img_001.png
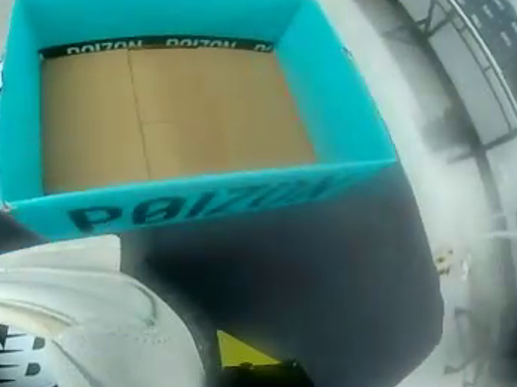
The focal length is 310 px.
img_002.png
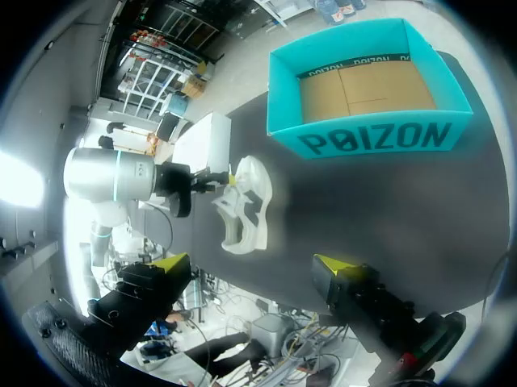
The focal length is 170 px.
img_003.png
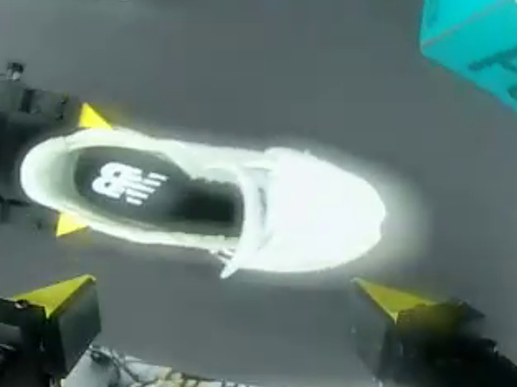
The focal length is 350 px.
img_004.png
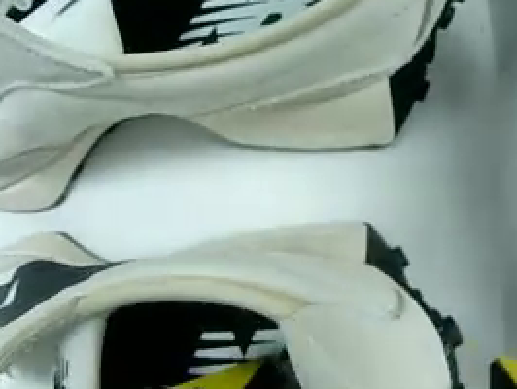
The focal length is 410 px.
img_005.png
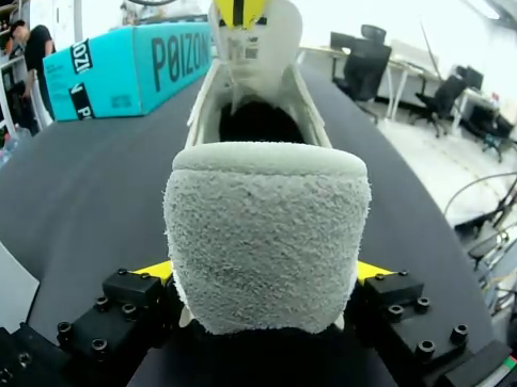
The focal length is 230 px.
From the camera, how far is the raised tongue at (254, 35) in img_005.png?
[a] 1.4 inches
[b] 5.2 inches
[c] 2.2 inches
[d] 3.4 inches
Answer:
[d] 3.4 inches
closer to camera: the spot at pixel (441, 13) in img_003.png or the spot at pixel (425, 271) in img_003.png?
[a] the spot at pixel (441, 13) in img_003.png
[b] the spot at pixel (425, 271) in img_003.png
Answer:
[a] the spot at pixel (441, 13) in img_003.png
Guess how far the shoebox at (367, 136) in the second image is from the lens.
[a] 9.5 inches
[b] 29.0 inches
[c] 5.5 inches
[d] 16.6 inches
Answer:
[a] 9.5 inches
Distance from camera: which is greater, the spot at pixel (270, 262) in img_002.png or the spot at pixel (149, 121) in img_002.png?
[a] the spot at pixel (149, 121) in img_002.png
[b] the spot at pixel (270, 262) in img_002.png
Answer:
[a] the spot at pixel (149, 121) in img_002.png
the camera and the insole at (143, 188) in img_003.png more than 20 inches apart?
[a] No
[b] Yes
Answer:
[a] No
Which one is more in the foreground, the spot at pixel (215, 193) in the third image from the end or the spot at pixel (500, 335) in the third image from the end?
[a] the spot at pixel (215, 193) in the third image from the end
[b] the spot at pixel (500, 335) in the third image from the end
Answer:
[a] the spot at pixel (215, 193) in the third image from the end
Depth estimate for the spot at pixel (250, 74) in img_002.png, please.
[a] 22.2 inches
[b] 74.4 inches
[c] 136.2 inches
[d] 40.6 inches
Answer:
[b] 74.4 inches
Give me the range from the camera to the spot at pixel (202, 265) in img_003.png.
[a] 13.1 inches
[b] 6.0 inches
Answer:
[a] 13.1 inches
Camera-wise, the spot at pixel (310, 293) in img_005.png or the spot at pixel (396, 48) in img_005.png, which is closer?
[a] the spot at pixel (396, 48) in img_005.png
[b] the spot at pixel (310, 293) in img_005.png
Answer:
[b] the spot at pixel (310, 293) in img_005.png
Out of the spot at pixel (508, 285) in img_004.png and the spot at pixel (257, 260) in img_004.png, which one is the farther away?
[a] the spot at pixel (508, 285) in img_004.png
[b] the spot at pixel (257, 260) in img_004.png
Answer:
[a] the spot at pixel (508, 285) in img_004.png
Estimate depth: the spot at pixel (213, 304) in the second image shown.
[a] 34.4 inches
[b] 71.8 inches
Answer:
[b] 71.8 inches
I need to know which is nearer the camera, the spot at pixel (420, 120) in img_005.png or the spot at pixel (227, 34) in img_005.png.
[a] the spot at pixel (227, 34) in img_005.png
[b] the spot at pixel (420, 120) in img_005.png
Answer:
[a] the spot at pixel (227, 34) in img_005.png
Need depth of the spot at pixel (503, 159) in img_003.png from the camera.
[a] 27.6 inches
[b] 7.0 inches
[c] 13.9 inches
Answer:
[c] 13.9 inches
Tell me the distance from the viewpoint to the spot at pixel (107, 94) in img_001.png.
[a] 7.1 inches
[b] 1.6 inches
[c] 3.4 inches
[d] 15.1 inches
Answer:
[d] 15.1 inches
